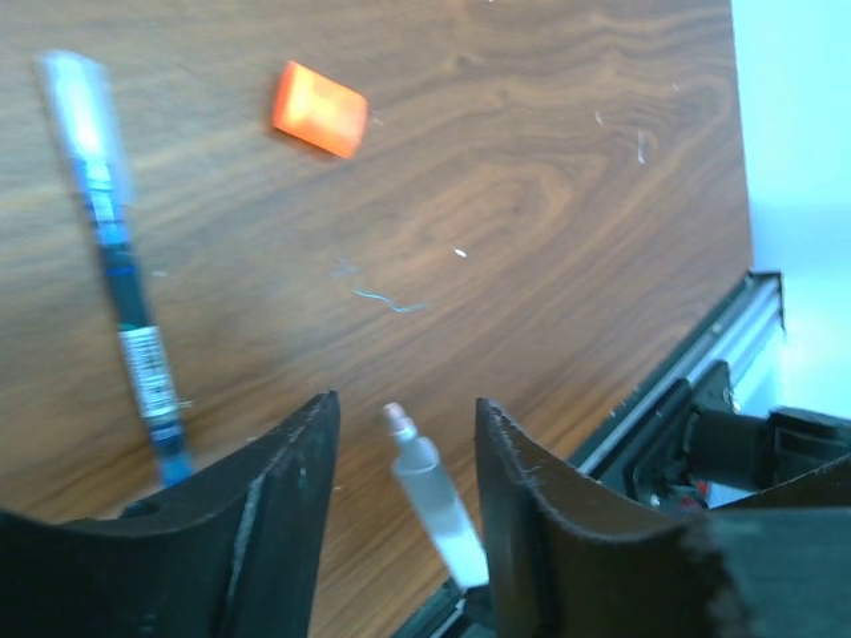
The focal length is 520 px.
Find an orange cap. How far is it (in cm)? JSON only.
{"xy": [321, 112], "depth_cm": 19.9}
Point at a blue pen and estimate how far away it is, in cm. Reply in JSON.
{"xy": [75, 79], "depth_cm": 15.3}
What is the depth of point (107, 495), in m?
0.170
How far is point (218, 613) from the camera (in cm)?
6.5
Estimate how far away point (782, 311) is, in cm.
63.8
